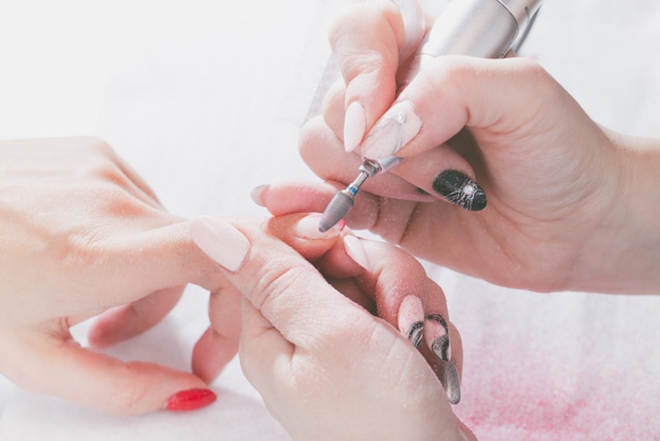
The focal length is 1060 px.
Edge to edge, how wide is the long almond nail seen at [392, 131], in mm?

About 11 mm

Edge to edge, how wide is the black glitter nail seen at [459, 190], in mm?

About 10 mm

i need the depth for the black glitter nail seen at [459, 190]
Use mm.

About 354 mm

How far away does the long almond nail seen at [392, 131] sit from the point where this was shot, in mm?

About 328 mm

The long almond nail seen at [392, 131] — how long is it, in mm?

About 21 mm

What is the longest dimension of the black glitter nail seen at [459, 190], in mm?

About 19 mm

